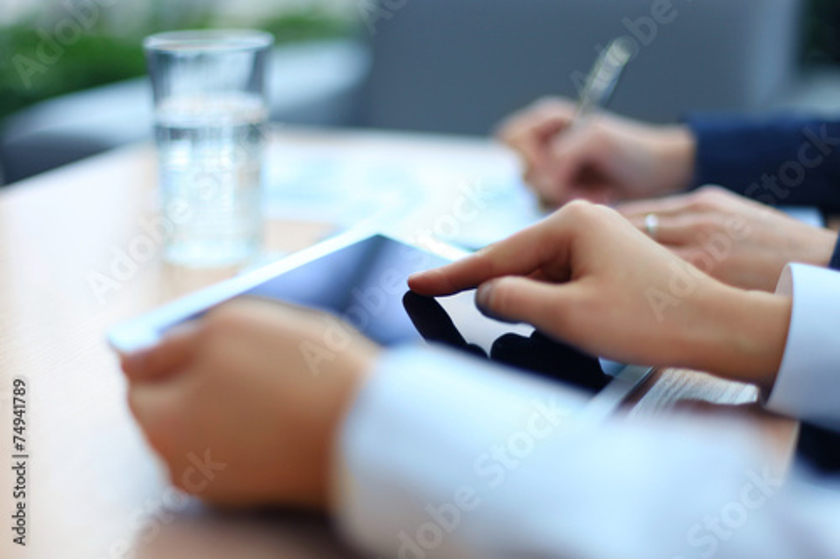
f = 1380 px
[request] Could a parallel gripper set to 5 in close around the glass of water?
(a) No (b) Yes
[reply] b
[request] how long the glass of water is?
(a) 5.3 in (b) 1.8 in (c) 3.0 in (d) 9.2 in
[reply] a
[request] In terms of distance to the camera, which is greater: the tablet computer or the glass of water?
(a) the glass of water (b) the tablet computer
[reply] a
